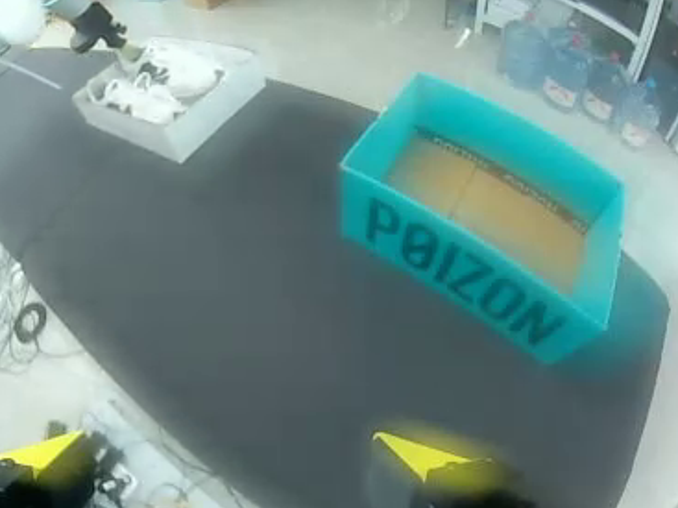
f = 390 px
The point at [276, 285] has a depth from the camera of 58.8 centimeters.
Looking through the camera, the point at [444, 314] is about 56.6 centimeters away.
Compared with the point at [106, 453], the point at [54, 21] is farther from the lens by 233.9 centimeters.
